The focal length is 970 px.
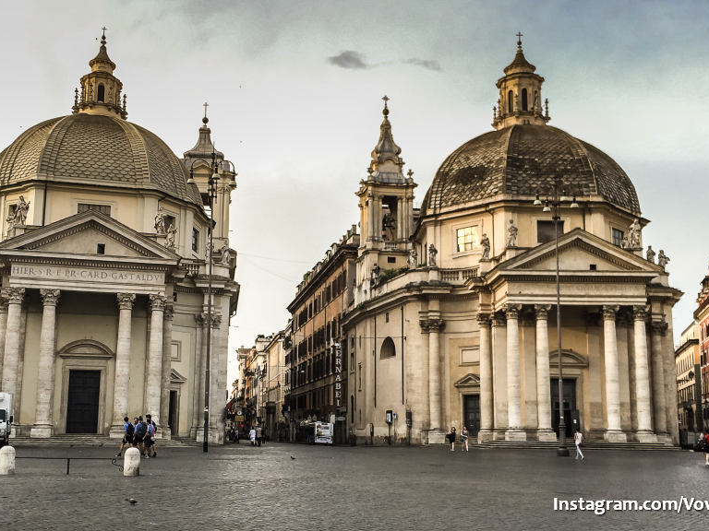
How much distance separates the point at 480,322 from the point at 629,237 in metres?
11.2

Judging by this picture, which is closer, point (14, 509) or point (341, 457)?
point (14, 509)

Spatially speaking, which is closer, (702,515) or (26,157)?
(702,515)

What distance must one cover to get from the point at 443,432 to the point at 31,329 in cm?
2327

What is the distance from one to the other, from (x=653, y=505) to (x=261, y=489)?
7562 millimetres

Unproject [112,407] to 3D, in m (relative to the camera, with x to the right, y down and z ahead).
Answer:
(-12.06, 7.10, 48.05)

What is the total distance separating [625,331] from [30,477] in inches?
1499

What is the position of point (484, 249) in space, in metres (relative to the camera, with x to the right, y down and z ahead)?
(7.37, -0.92, 55.28)

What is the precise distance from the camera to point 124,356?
150ft

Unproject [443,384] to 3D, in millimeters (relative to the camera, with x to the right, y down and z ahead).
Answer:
(5149, 6913, 56208)

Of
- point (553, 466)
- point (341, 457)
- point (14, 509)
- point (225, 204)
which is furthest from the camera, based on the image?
point (225, 204)

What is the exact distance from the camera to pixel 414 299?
187 ft

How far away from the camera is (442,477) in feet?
80.1

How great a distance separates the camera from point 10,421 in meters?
42.1

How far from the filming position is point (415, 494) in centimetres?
1862

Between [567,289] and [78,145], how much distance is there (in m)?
27.2

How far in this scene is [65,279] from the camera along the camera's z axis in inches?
1810

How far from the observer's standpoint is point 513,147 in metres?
58.7

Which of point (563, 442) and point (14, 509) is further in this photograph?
point (563, 442)

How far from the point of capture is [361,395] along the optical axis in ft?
214

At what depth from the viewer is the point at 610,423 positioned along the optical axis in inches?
1946

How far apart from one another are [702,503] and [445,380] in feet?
128

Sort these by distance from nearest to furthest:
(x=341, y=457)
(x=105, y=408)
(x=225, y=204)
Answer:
(x=341, y=457) < (x=105, y=408) < (x=225, y=204)
